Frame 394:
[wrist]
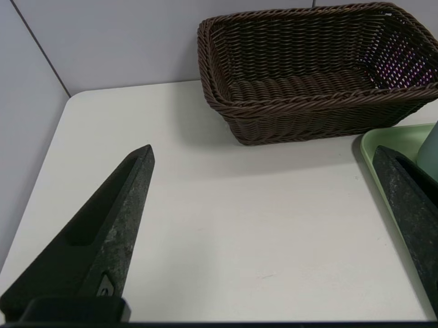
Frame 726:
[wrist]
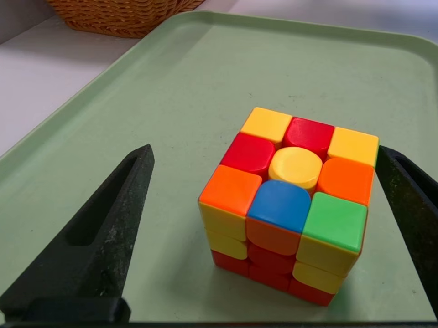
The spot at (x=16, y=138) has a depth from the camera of 222 millimeters.
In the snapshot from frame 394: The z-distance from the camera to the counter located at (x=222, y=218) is 338 millimeters.
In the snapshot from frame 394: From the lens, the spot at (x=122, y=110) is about 470 millimeters away.
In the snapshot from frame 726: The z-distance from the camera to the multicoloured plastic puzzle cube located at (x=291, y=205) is 97 millimeters.
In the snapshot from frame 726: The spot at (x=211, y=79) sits 250 millimeters from the camera.
